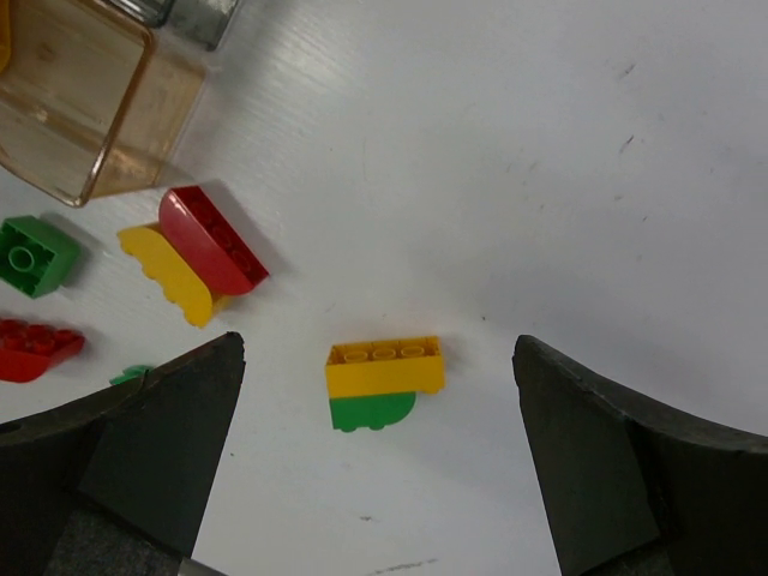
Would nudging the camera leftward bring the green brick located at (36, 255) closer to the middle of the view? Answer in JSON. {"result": "yes"}
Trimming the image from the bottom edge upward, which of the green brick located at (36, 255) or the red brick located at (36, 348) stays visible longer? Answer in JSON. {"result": "the green brick"}
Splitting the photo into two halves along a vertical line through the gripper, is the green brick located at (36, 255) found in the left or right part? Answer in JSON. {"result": "left"}
